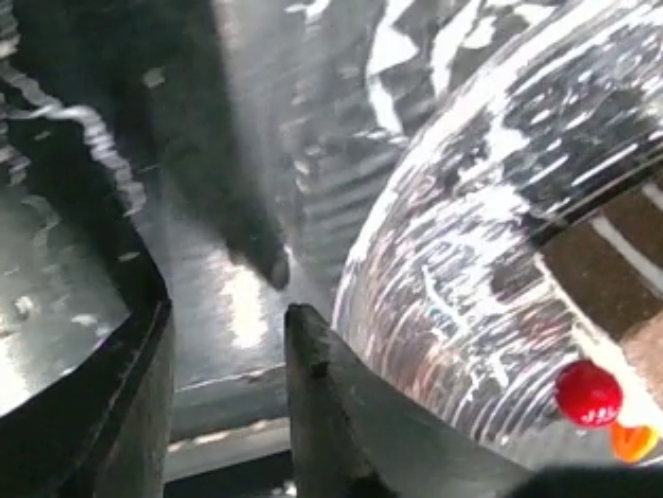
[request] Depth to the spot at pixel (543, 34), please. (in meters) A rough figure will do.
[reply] Maybe 0.14 meters.
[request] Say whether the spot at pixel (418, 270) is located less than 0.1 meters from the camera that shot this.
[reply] no
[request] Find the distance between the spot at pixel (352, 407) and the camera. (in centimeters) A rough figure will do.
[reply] Estimated at 10 centimeters.
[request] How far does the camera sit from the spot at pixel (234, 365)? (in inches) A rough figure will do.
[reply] The spot at pixel (234, 365) sits about 6 inches away.
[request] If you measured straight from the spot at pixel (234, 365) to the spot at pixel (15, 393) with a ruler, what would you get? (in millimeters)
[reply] Just about 42 millimeters.
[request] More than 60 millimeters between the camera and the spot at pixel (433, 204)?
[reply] yes
